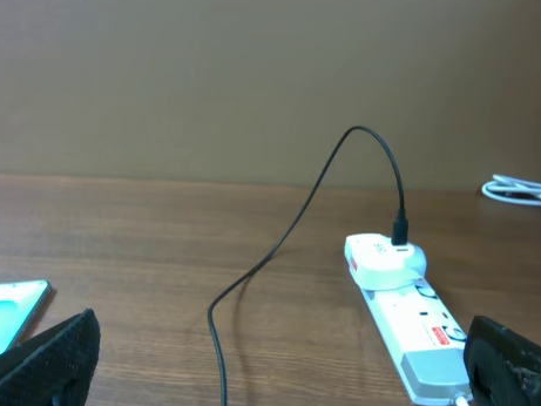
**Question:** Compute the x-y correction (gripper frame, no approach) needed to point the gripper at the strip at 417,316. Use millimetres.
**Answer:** Right: 117 mm and down: 166 mm

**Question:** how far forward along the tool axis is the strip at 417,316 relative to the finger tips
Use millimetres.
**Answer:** 189 mm

